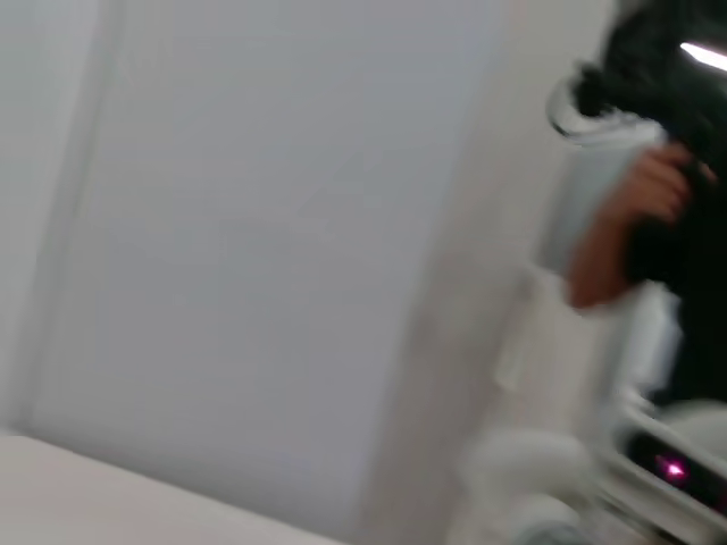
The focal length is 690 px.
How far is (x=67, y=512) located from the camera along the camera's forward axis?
2.003 ft

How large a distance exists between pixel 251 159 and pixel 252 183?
2.5 cm

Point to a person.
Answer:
(654, 181)

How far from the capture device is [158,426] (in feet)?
2.441

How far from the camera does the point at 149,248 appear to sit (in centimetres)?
73.1

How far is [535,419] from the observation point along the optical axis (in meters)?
1.486

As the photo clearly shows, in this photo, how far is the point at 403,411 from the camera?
1.358m

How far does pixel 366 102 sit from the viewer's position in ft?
2.363

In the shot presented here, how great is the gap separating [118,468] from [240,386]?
0.490 ft

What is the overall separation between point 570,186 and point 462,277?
36.5 cm

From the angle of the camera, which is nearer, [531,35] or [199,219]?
[199,219]

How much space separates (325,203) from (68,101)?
278mm

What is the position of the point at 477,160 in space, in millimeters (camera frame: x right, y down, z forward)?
(245, -231, 1394)

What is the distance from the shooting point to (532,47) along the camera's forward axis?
1414mm

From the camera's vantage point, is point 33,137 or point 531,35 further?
point 531,35

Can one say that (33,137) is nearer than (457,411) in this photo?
Yes

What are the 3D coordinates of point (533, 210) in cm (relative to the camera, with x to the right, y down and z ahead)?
(37.6, -13.8, 147.2)

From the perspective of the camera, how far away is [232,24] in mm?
709
